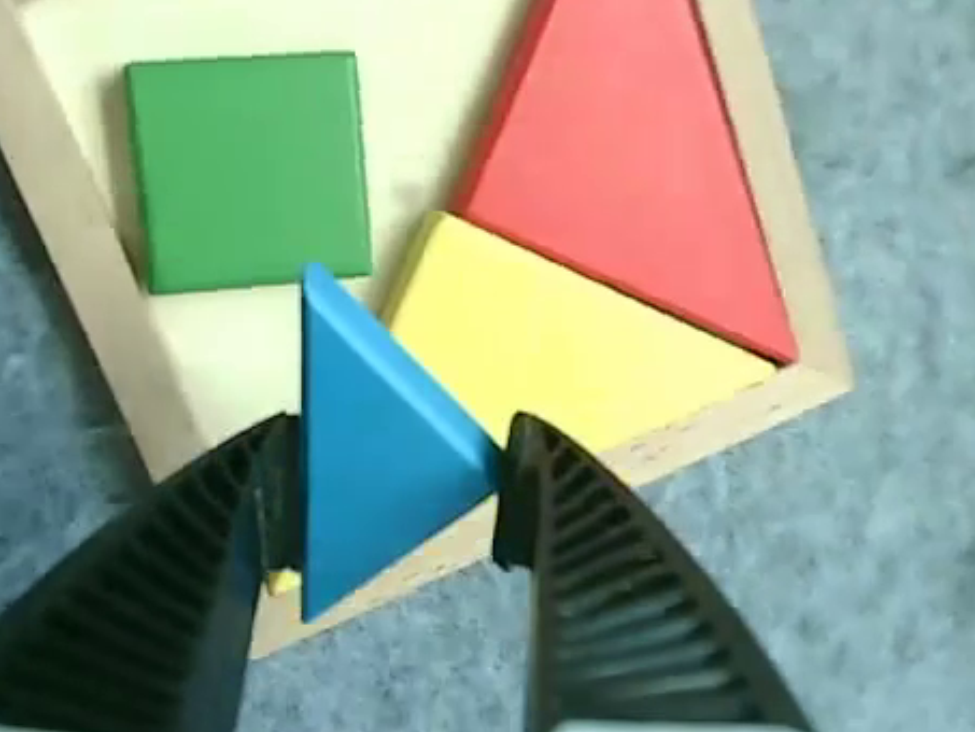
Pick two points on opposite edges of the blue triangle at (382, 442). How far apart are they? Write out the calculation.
Actual size: about 2.2 cm
Endpoints: (302, 442), (491, 442)
Apparent size = 491 - 302 = 189 px
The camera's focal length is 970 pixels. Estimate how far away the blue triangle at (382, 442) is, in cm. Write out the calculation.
Distance from the camera = focal length * actual size / apparent size = 970 * 2.2 / 189 = 11.3 cm
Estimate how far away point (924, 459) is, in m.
0.189
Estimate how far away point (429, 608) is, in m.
0.172
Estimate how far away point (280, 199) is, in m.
0.147
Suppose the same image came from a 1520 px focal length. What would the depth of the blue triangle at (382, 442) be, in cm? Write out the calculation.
Distance from the camera = focal length * actual size / apparent size = 1520 * 2.2 / 189 = 17.7 cm
